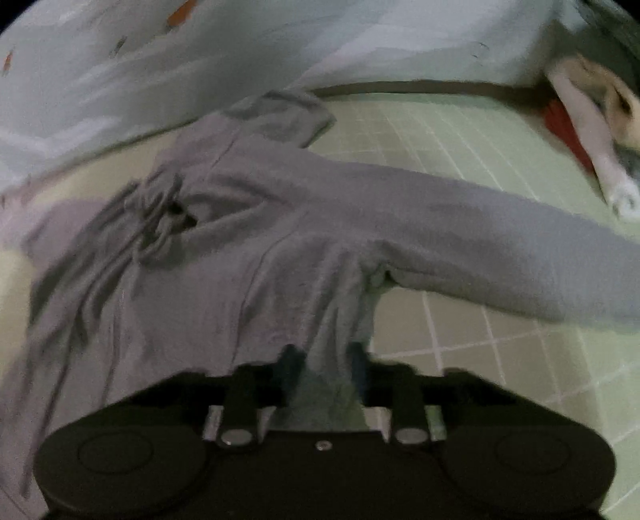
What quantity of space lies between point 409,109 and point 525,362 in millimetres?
384

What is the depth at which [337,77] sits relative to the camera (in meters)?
0.40

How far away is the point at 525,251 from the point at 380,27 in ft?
1.21

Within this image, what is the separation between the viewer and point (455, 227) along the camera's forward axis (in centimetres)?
21.2

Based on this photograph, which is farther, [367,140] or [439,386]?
[367,140]

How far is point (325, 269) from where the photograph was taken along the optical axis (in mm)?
184

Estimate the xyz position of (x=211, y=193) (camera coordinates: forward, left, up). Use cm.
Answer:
(24.9, 9.7, 7.1)

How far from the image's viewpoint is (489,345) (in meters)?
0.16

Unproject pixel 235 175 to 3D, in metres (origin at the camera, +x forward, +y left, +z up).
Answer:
(0.254, 0.077, 0.088)

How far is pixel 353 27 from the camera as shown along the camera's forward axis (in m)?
0.33

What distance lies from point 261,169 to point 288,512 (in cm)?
26.7

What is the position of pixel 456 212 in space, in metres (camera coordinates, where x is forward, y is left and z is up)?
(0.224, -0.110, 0.049)

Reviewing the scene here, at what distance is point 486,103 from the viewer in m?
0.41

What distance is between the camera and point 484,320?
173mm

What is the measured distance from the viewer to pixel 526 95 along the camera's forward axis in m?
0.39

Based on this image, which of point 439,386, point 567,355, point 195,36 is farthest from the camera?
point 195,36

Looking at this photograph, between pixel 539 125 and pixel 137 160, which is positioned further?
pixel 137 160

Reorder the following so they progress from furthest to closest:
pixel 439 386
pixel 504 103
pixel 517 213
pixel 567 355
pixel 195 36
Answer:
pixel 504 103 > pixel 195 36 > pixel 517 213 > pixel 567 355 > pixel 439 386

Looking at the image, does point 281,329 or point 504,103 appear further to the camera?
point 504,103

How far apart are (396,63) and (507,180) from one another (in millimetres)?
255

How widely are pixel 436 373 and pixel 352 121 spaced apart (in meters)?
0.34

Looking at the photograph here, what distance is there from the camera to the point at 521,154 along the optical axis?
0.976 ft

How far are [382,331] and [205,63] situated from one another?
468 mm
